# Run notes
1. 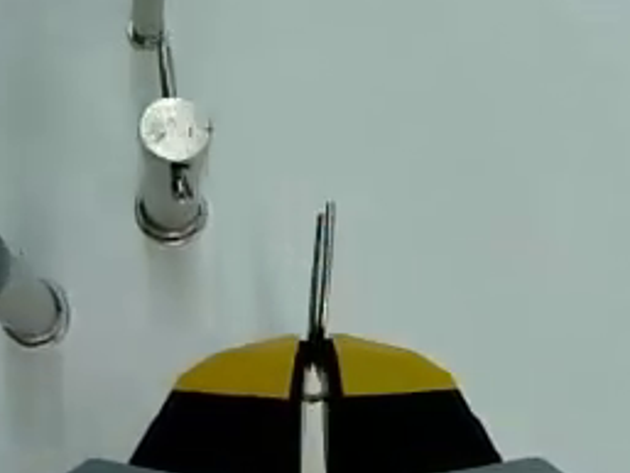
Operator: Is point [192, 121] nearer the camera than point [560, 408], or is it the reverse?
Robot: point [192, 121]
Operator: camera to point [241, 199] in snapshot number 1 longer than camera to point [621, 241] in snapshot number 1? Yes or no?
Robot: no
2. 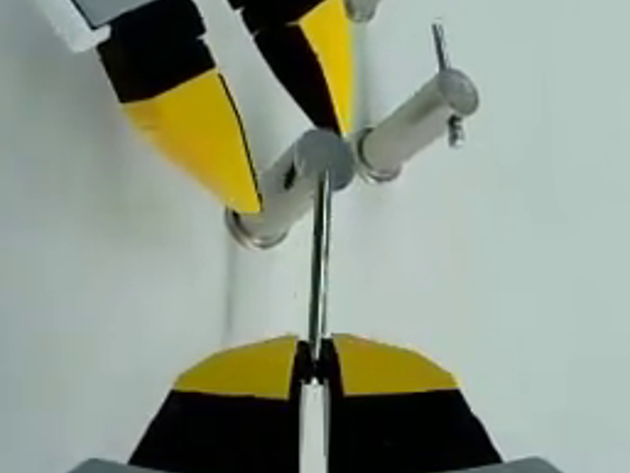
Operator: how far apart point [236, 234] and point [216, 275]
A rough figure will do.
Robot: approx. 0.02 m
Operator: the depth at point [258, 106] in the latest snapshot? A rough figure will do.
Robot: approx. 0.21 m
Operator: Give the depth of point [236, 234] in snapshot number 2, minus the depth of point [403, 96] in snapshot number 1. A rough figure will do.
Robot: -0.04 m
